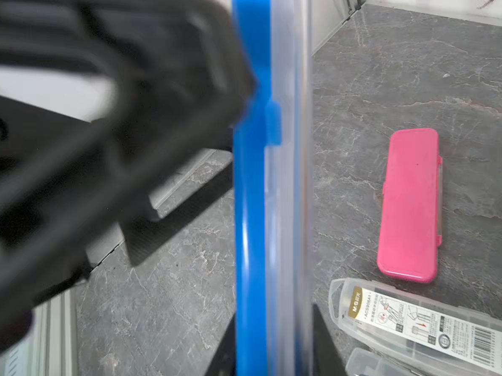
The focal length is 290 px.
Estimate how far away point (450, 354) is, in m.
0.197
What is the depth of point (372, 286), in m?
0.246
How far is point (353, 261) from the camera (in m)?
0.305
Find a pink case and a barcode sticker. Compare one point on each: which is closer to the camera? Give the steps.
Pink case: at (411, 205), depth ≈ 28.9 cm
Barcode sticker: at (476, 344), depth ≈ 19.3 cm
Depths: 19.3 < 28.9
Answer: barcode sticker
